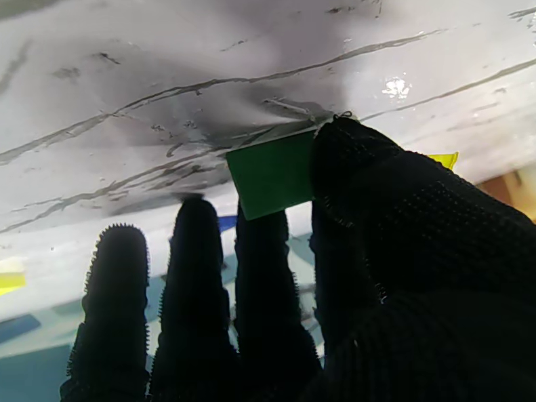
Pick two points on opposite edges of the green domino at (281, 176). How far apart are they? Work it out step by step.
Physical size: about 1.7 cm
Edge pixels: (270, 140), (291, 207)
Size in the image = sqrt((291 - 270)^2 + (207 - 140)^2) = 70 px
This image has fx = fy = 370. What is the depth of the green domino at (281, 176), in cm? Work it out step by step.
Distance from the camera = focal length * physical size / size in the image = 370 * 1.7 / 70 = 9.0 cm
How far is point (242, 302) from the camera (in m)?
0.108
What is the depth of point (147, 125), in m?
0.078
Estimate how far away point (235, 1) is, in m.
0.051
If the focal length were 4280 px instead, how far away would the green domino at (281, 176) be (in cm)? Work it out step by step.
Distance from the camera = focal length * physical size / size in the image = 4280 * 1.7 / 70 = 103.9 cm
